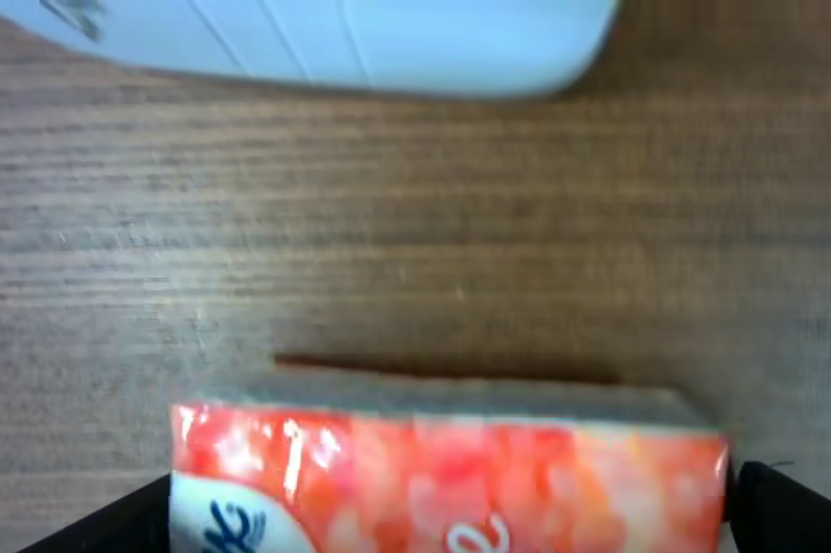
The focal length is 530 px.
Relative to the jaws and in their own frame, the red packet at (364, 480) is 15 millimetres to the left, 17 millimetres up and 16 millimetres back.
